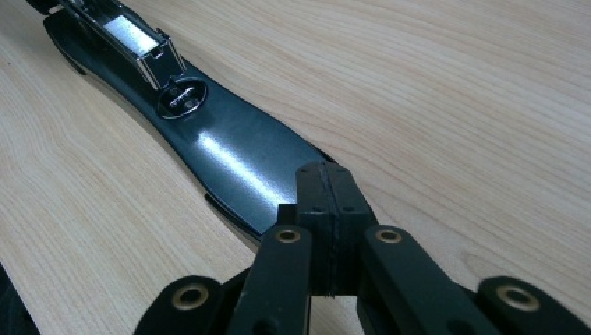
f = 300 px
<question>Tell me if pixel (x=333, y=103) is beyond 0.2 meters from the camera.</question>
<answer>No</answer>
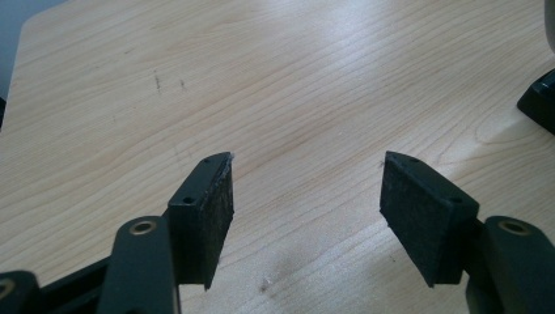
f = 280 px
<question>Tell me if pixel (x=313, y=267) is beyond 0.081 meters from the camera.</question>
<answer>Yes</answer>
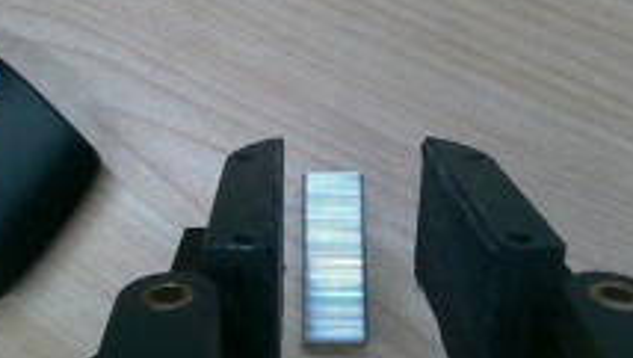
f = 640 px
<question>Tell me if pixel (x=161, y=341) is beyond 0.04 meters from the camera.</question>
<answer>Yes</answer>
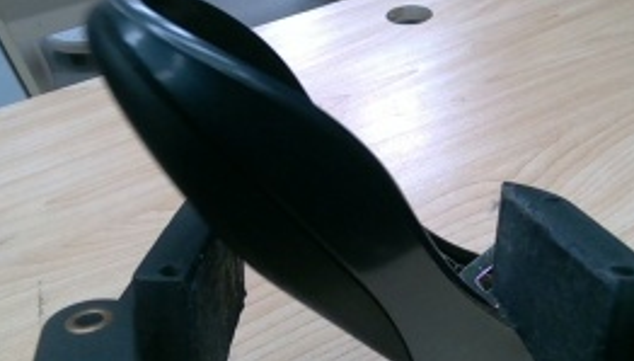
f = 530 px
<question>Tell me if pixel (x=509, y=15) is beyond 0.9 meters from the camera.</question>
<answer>No</answer>
